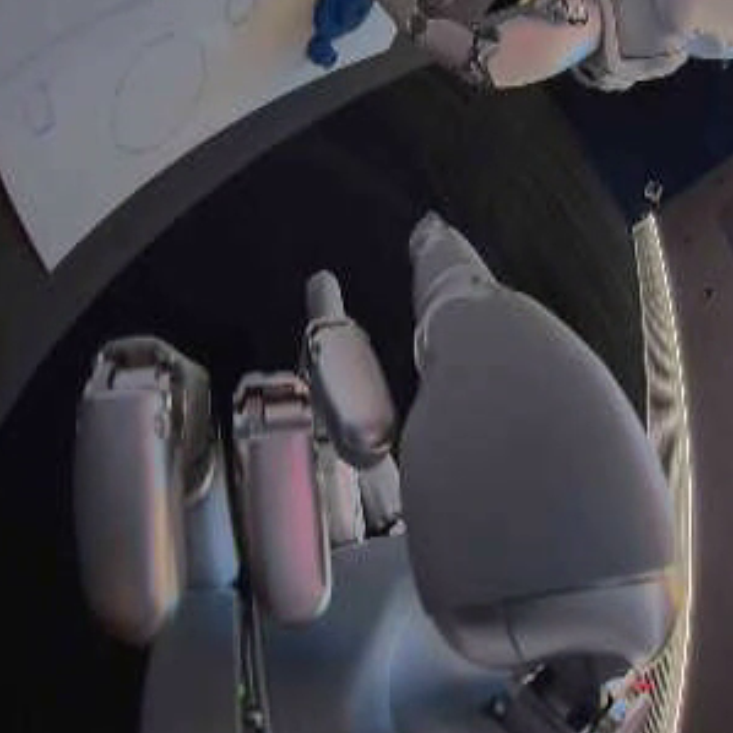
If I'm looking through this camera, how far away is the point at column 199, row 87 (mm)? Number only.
169
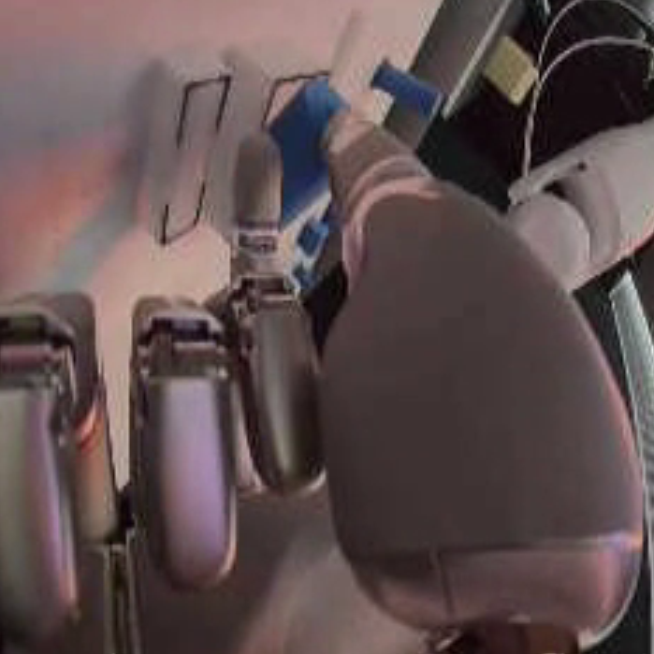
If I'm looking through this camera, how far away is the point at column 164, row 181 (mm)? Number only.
109
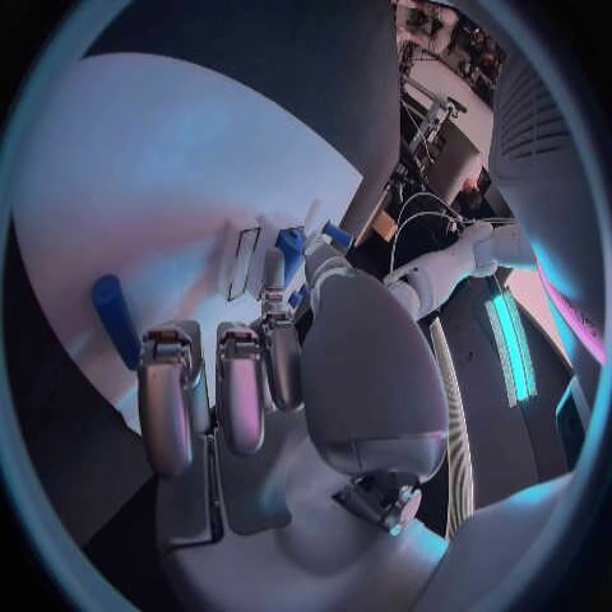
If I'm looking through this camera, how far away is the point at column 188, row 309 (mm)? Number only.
114
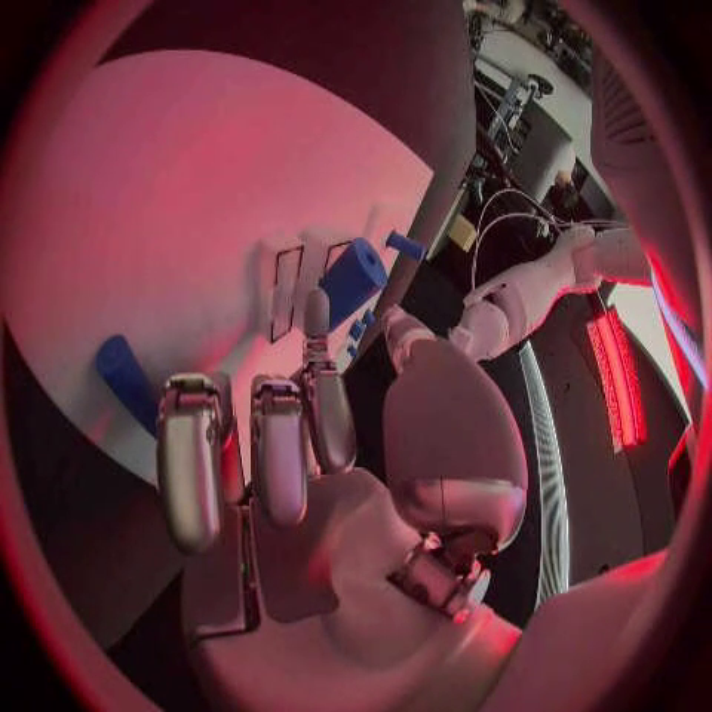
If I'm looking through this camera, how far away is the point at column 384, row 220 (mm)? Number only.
193
